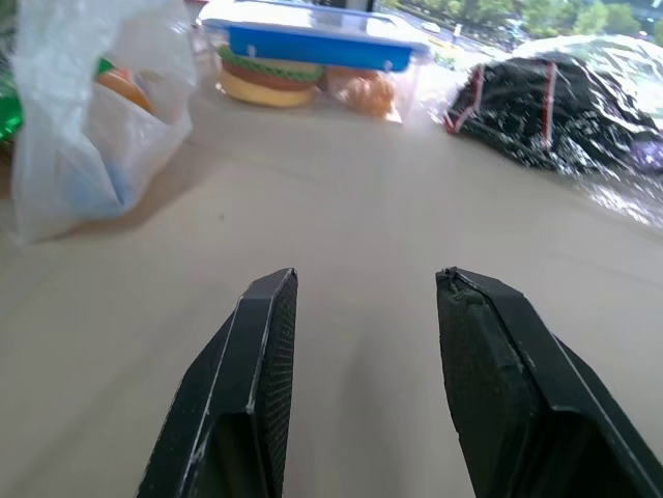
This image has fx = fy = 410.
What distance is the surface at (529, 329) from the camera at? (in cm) Looks like 6.7 cm.
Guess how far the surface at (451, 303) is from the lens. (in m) The depth is 0.086 m.
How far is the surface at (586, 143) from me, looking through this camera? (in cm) Depth: 30.2 cm.
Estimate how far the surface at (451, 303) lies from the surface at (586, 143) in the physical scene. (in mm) About 289 mm.
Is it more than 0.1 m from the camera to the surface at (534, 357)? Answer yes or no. no
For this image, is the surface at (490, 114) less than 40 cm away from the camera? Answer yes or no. yes
